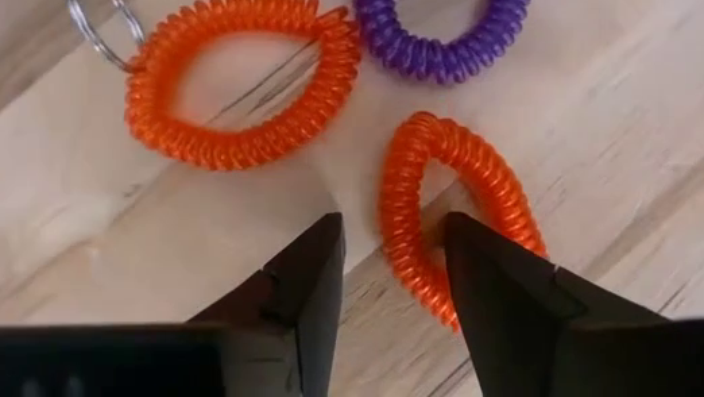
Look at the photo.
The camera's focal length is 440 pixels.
Given that the orange spring keychain at 271,11 won't move, must the purple spring keychain at 424,58 go left or right to reach it? left
For the orange coiled plastic keychain at 429,138, the stationary target, which direction must the orange spring keychain at 271,11 be moved horizontally in the image? right
which way does the orange coiled plastic keychain at 429,138 move in the image to get to the purple spring keychain at 424,58, up or down? up
